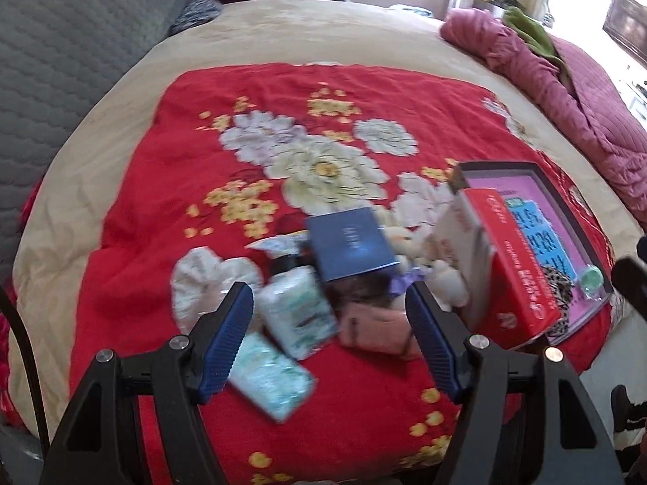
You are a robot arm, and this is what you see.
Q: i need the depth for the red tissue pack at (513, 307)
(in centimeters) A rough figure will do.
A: The depth is 21 centimeters.
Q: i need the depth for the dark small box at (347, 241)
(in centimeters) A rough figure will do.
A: The depth is 26 centimeters.
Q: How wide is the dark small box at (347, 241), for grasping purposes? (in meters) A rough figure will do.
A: That'd be about 0.07 meters.
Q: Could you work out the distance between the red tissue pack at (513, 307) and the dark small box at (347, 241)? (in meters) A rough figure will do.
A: Looks like 0.18 meters.
